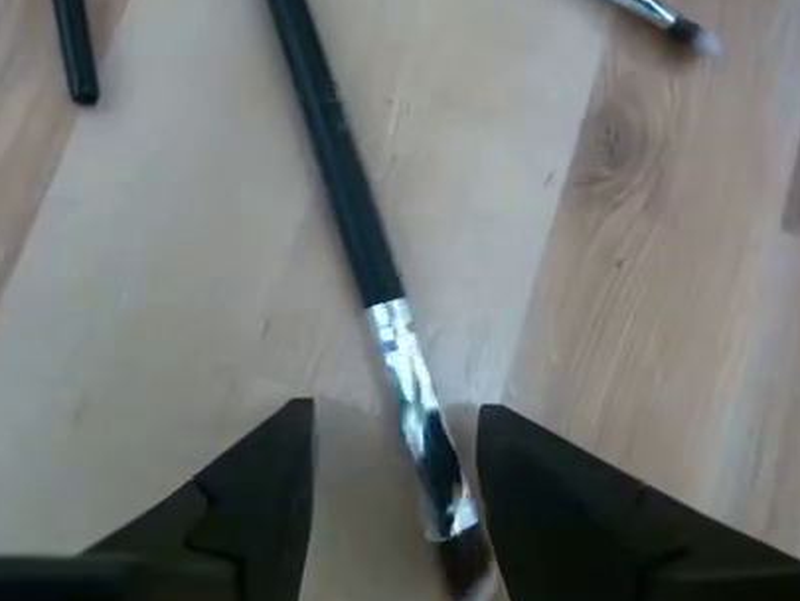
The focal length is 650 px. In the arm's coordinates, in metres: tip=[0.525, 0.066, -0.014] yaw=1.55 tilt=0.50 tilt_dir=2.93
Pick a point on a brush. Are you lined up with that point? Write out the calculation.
Brush: pixel (376, 299)
Spot straight below the gripper: (395, 427)
Error right in the image ≈ -0.003 m
Error up in the image ≈ 0.022 m
Image right, in the arm's axes = (cos(yaw), sin(yaw)) = (cos(1.55), sin(1.55)) = (0.021, 1.000)
Image up, in the arm's axes = (-sin(yaw), cos(yaw)) = (-1.000, 0.021)
Move = error right * image right + error up * image up = -0.003 * (0.021, 1.000) + 0.022 * (-1.000, 0.021) = (-0.022, -0.003) m
Goal = tip + move = (0.525, 0.066) + (-0.022, -0.003) = (0.503, 0.063) m
Length of the move = sqrt((-0.022)^2 + (-0.003)^2) = 0.022 m
Lined up (within 0.02 m)? 0.022 >= 0.02, so no
